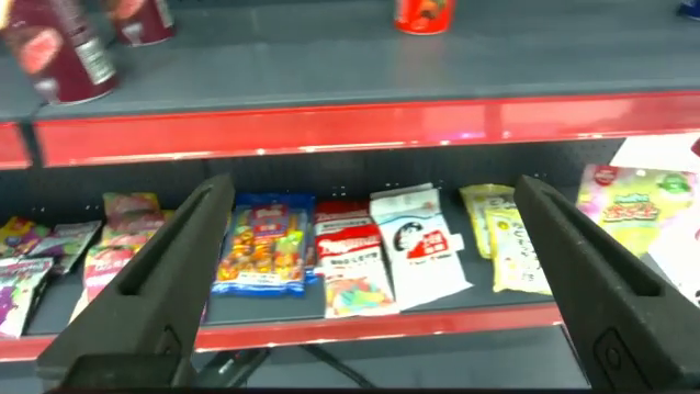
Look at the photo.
For the log: distance between the surface at (x=611, y=131) and the surface at (x=499, y=24) in mm?
approx. 203 mm
Estimate the distance from the camera to the surface at (x=446, y=375). In mm, please.
approx. 921 mm
I'd like the distance from the camera to the surface at (x=499, y=24). In mm, please.
approx. 454 mm
How far are the surface at (x=446, y=375) and the surface at (x=283, y=127) from each other in mm?
approx. 855 mm
checking depth order, the surface at (x=413, y=315) or the surface at (x=283, y=127) nearer the camera?
the surface at (x=283, y=127)
At what distance from the camera does the surface at (x=611, y=131) appear in mm?
approx. 336 mm
